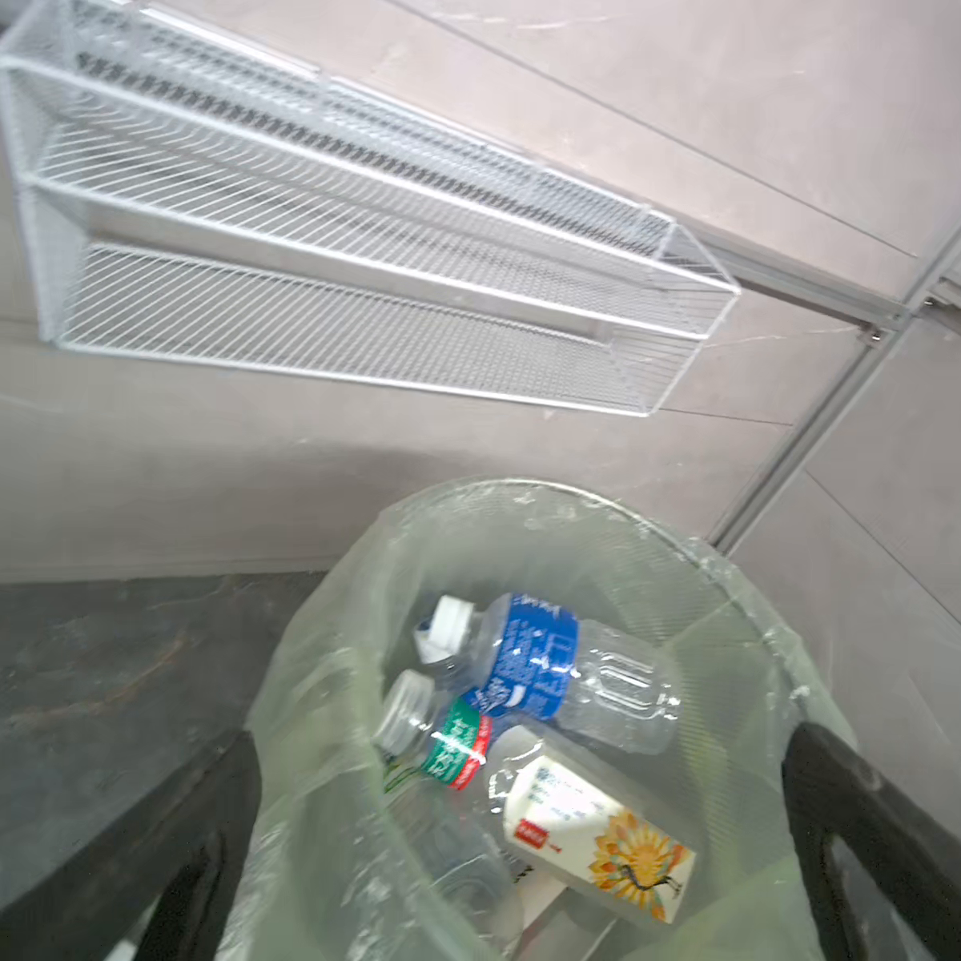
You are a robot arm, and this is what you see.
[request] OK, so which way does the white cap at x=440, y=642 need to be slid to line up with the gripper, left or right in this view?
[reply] right
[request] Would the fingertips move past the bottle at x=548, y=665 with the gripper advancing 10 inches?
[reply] yes
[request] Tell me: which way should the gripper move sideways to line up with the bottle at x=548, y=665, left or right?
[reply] right
